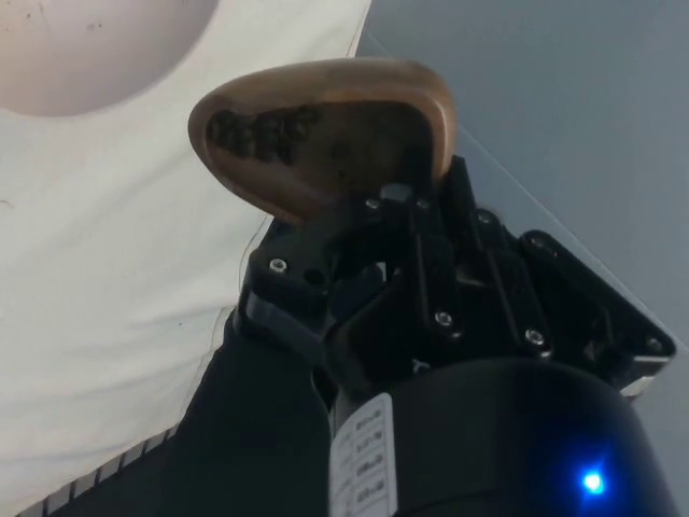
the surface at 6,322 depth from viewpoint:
486 millimetres
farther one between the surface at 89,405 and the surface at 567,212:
The surface at 567,212
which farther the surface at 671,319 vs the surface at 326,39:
The surface at 671,319
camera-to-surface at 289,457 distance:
1080 millimetres
